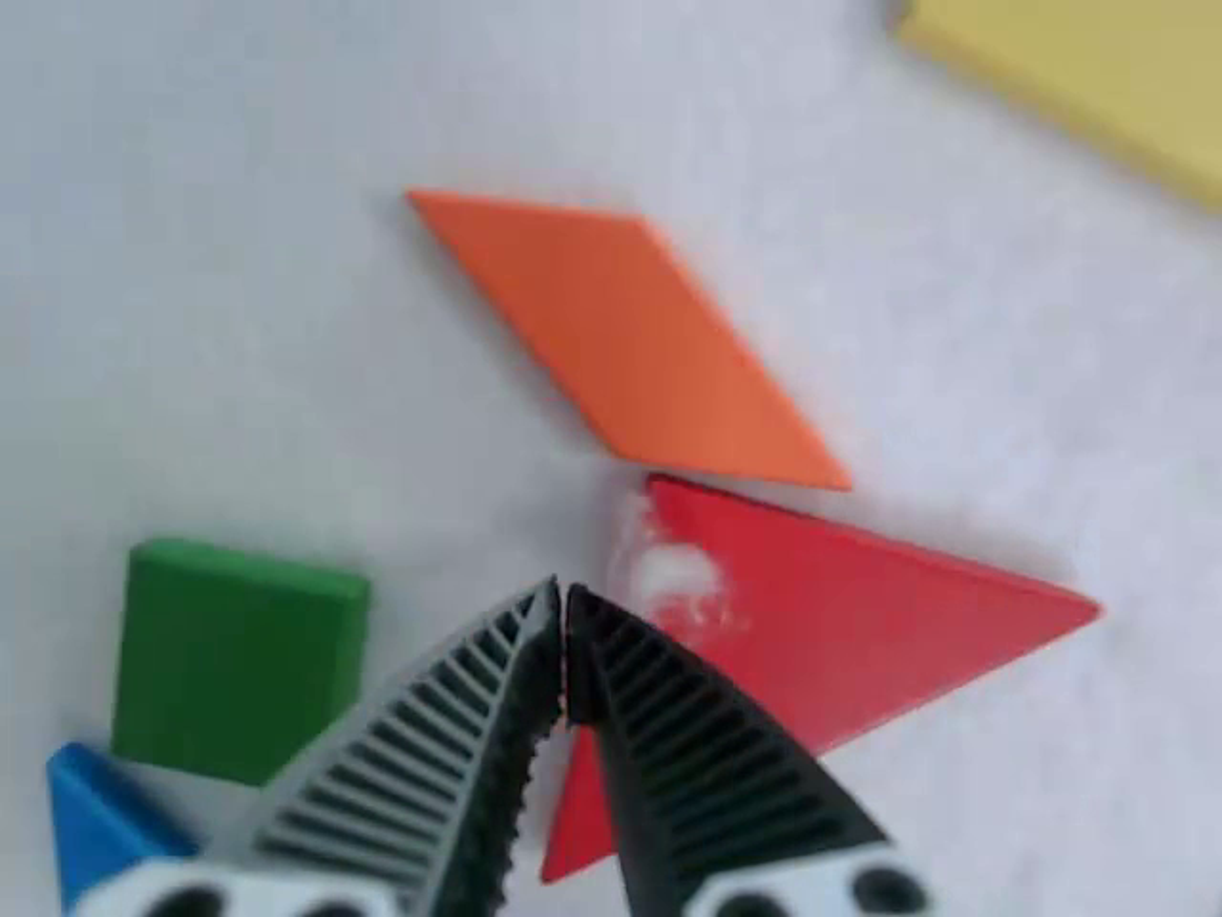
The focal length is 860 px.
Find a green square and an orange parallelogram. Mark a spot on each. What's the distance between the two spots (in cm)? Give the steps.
Green square: pixel (241, 656), depth ≈ 13.3 cm
Orange parallelogram: pixel (623, 335), depth ≈ 12.5 cm
Gap across the image ≈ 7.6 cm
Depth gap = 13.3 − 12.5 = 0.8 cm
Total distance = √(gap across the image² + depth gap²) = √(7.6² + 0.8²) = 7.6 cm
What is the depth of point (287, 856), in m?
0.079
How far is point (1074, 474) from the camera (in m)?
0.132
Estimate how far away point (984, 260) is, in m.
0.128
